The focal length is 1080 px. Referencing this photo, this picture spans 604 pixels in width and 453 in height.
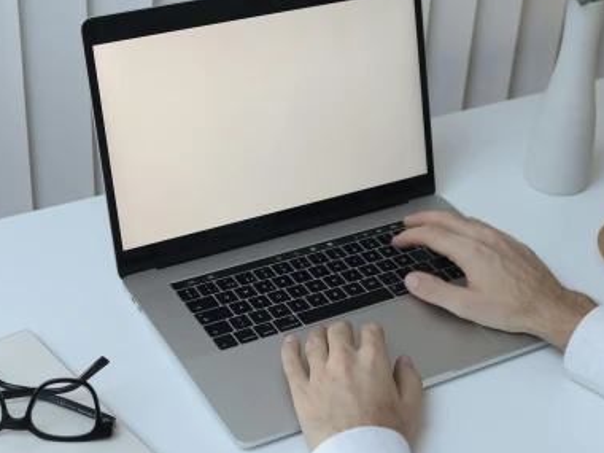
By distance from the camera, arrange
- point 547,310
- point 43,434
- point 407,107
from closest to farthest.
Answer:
1. point 43,434
2. point 547,310
3. point 407,107

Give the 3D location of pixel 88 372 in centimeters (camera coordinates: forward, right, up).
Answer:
(87, -17, -12)

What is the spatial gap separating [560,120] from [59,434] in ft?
2.10

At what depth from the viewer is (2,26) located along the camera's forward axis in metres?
1.29

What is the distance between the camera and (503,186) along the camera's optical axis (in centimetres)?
122

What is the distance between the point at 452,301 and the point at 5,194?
0.70 metres

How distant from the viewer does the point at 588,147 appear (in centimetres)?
120

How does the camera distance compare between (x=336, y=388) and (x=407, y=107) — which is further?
(x=407, y=107)

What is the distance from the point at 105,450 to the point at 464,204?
528 mm

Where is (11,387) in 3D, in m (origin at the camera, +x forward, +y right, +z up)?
(0.86, -0.23, -0.13)

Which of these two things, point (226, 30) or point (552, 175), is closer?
point (226, 30)

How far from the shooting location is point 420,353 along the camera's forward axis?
0.96 m

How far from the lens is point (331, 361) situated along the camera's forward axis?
0.89 metres

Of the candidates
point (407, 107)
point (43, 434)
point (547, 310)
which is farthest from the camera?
point (407, 107)

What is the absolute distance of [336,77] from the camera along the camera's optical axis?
1093 millimetres

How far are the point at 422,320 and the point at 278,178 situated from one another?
0.68 ft

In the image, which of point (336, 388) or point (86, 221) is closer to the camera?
point (336, 388)

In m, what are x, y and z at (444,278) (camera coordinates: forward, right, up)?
(1.05, 0.14, -0.05)

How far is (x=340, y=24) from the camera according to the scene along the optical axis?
108 centimetres

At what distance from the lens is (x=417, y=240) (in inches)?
41.8

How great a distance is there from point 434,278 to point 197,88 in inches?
11.2

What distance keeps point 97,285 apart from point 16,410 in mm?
198

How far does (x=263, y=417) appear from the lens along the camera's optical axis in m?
0.87
